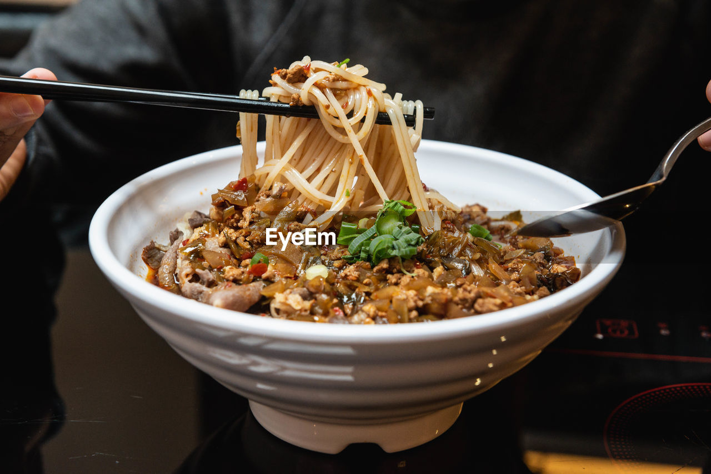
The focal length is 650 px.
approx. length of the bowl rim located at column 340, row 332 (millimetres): 193
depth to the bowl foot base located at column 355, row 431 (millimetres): 288
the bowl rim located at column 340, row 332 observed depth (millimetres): 227
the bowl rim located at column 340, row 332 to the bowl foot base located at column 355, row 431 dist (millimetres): 81
